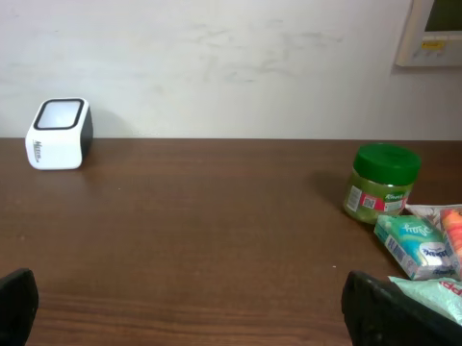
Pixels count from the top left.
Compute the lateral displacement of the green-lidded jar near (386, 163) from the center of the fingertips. 22.1 centimeters right
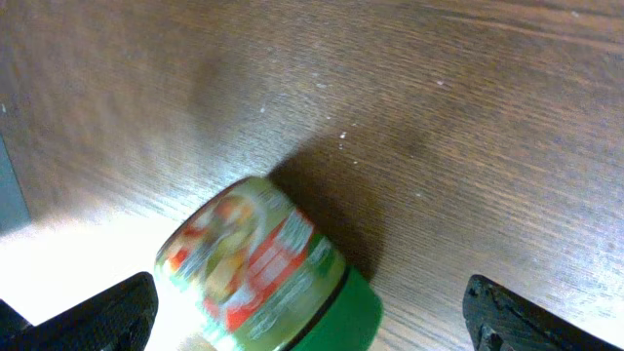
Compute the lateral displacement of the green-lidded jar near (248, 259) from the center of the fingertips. 2.4 centimeters left
